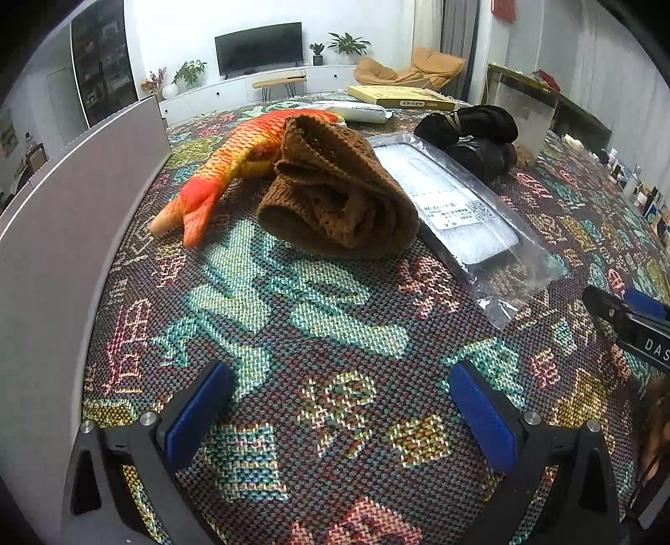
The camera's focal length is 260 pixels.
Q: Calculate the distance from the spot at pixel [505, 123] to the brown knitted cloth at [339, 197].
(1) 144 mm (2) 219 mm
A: 2
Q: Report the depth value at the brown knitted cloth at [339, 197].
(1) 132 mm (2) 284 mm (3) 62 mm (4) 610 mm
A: 1
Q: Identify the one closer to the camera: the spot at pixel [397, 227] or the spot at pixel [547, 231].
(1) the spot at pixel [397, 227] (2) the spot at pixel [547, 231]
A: 1
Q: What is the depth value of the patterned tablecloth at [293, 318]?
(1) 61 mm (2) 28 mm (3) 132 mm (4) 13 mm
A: 3
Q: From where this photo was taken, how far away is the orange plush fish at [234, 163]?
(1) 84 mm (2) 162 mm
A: 2
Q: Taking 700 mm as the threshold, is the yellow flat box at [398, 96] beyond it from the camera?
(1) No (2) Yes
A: 1
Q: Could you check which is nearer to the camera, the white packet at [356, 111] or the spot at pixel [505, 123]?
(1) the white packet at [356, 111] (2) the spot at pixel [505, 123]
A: 2
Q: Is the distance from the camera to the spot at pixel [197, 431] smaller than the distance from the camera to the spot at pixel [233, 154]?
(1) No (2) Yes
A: 2
